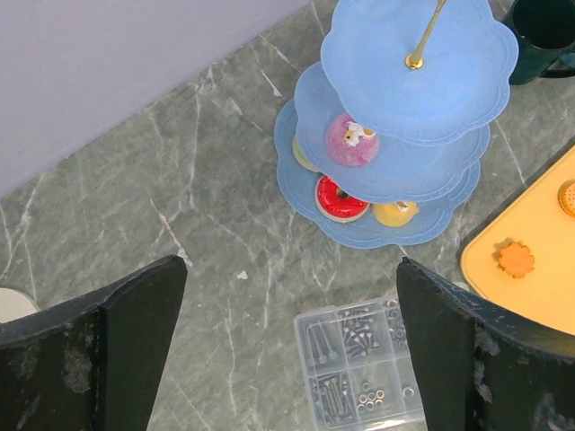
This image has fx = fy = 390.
- Is the red doughnut near (340, 206) more than 30 inches distant from the gripper fingertips along a straight line?
- No
- Compared with the red doughnut near (340, 206), is the pink cake near (351, 139) down or up in the picture?
- Up
- With a forward move of 4 inches, do the fingertips end up short of where they'd be level with the pink cake near (351, 139)?
- Yes
- Assuming the gripper stays put, which way should the pink cake near (351, 139) be moved to align with it? Answer left or right.
- Left
